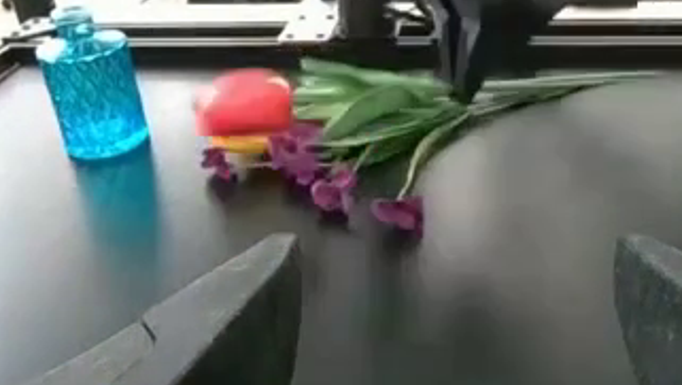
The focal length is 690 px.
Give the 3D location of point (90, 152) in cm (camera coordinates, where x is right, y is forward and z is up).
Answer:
(-19.0, 54.3, 3.2)

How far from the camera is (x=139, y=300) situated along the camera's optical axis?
402 millimetres

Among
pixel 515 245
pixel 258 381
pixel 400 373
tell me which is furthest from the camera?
pixel 515 245

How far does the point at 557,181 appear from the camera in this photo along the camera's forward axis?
46.0 centimetres

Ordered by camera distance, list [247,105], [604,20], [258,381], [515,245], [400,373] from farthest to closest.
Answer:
[604,20]
[247,105]
[515,245]
[400,373]
[258,381]

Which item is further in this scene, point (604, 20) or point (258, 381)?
point (604, 20)

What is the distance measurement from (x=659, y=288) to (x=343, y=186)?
37.4 centimetres

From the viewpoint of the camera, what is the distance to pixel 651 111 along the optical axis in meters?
0.533

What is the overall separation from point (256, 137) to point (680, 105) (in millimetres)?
341

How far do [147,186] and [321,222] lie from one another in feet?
0.455

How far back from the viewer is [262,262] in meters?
0.094

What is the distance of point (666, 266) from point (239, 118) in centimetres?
42.2

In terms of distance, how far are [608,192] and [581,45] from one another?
0.223m

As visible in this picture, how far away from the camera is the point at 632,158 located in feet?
1.568

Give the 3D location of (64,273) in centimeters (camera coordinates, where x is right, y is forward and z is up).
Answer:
(-16.3, 43.0, -4.7)

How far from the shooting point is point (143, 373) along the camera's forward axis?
0.217 ft

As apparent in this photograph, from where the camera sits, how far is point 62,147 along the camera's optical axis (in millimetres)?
567

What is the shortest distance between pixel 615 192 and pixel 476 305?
0.476ft

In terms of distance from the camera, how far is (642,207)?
0.429 meters

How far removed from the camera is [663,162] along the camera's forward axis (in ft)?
1.539

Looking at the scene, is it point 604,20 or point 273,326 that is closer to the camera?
point 273,326

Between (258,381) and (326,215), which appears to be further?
(326,215)

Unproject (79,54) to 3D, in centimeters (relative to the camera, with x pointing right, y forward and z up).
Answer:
(-18.9, 51.4, 10.1)
